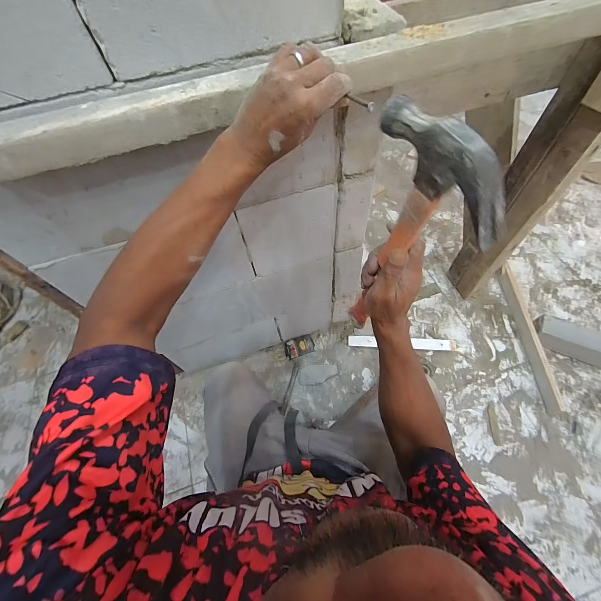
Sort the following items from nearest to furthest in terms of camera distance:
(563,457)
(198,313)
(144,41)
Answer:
1. (144,41)
2. (198,313)
3. (563,457)

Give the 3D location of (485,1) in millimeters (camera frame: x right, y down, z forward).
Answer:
(274, -443, 419)

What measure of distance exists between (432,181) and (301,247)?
415mm

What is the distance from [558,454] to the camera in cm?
78.2

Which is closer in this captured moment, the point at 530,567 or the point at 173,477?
the point at 530,567

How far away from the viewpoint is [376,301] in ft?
1.103

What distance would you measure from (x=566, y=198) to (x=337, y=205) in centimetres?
127.6

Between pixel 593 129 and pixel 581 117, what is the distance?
0.034 meters

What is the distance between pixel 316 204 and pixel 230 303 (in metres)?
0.319

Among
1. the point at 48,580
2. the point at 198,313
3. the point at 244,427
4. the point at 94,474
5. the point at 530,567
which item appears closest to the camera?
the point at 48,580

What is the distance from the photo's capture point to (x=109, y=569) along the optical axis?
0.163m

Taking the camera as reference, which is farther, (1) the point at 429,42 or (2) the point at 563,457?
(2) the point at 563,457

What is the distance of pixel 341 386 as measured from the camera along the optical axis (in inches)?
35.89

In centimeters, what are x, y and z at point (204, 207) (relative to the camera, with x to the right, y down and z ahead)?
(-10.0, -9.7, 29.3)

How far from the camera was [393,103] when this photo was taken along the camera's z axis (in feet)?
0.734

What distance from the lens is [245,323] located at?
80.4cm

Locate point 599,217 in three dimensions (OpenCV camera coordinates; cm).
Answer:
(122.9, -34.1, 116.4)

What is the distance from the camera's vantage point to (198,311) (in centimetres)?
68.8

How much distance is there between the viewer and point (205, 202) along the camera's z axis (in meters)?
0.292

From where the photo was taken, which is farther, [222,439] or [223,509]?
[222,439]

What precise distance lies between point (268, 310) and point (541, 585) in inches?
26.73

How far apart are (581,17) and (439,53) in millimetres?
186

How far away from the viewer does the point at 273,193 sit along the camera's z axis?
48.8 centimetres
